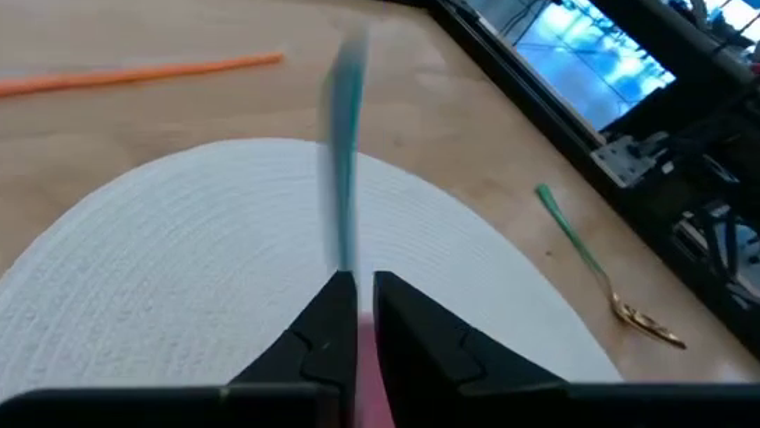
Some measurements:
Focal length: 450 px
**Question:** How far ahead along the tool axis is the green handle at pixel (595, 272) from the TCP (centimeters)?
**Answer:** 24.4

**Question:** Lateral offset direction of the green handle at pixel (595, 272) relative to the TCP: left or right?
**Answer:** right

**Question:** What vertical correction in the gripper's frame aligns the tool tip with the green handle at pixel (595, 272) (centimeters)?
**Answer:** 12.6 down

